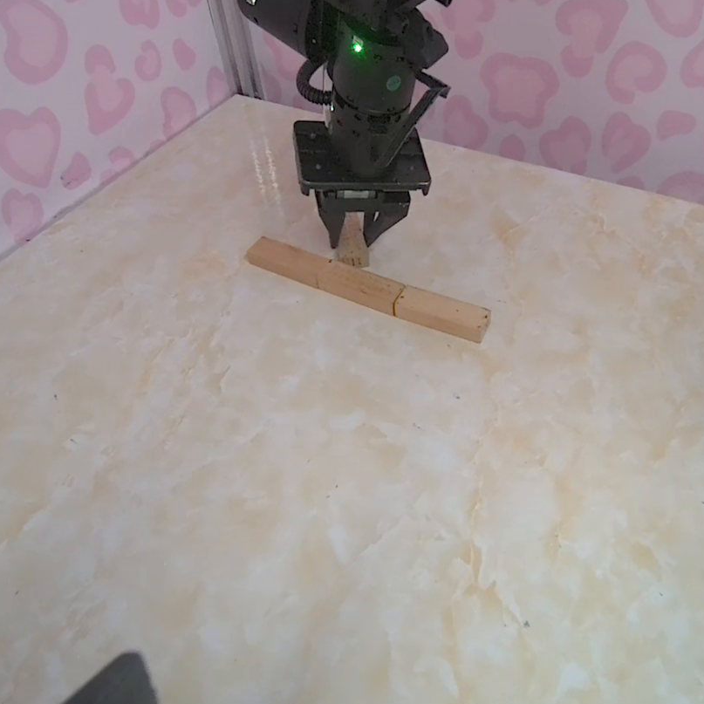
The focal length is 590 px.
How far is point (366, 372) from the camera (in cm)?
45.1
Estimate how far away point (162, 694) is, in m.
0.307
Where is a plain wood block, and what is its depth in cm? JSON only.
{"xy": [349, 283], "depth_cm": 49.8}
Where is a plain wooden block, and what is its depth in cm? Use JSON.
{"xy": [460, 319], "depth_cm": 46.8}
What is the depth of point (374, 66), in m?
0.368
